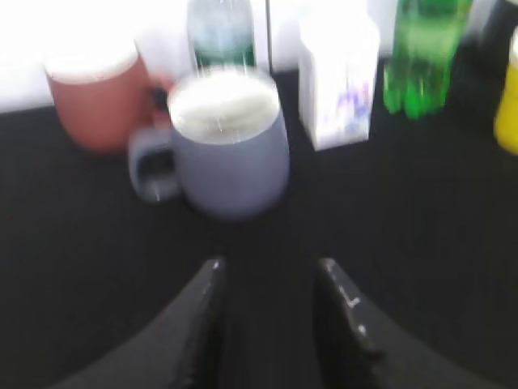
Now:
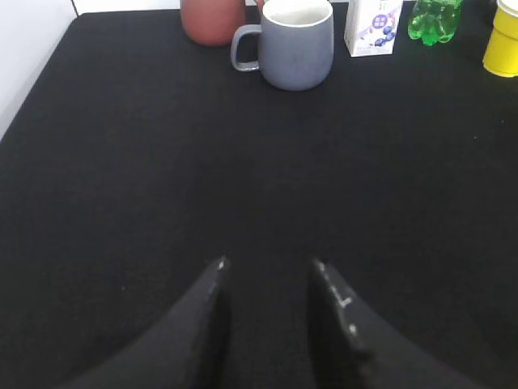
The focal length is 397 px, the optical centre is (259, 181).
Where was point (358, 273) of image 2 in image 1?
out of view
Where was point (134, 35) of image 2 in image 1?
out of view
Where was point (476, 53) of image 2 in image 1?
[480, 125]
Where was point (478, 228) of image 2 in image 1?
out of view
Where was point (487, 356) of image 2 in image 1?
out of view
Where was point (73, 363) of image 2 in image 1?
out of view
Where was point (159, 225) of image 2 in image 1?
out of view
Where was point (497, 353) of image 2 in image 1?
out of view
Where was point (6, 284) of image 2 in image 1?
out of view
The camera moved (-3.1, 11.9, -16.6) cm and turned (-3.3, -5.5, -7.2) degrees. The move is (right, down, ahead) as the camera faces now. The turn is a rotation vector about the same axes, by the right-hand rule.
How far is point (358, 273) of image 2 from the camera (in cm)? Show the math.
Same point in image 1: out of view, so can't triangulate
Depth ~ 30.7 cm
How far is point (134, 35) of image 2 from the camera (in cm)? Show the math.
Same point in image 1: out of view, so can't triangulate
Depth ~ 57.0 cm
